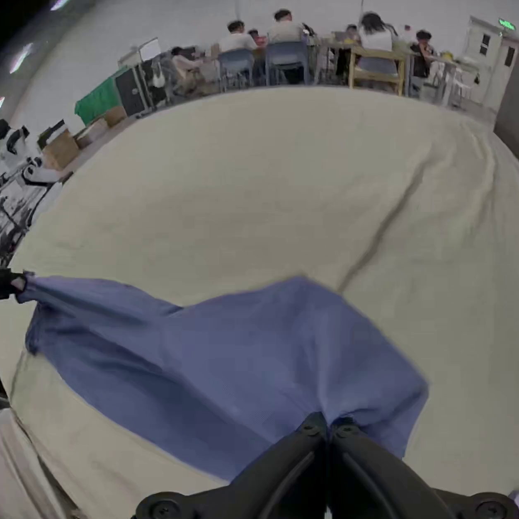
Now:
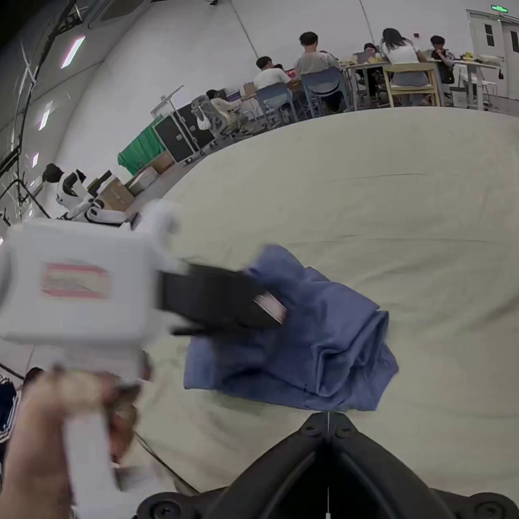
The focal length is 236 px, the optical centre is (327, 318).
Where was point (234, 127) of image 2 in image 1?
[188, 87]
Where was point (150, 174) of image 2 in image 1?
[100, 127]
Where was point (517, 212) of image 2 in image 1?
[376, 208]
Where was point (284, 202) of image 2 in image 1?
[144, 187]
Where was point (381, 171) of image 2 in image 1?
[244, 154]
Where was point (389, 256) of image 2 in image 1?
[183, 260]
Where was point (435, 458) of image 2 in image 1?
[166, 486]
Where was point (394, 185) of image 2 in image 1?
[242, 171]
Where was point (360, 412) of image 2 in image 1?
[118, 422]
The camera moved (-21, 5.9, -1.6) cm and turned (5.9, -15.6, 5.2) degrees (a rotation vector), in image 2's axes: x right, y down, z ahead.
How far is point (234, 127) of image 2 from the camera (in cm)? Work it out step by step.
Same point in image 1: (188, 87)
Lens distortion: too large to triangulate
Estimated depth ≈ 271.2 cm
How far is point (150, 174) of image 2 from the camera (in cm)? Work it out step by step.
Same point in image 1: (100, 127)
Lens distortion: too large to triangulate
Estimated depth ≈ 467.4 cm
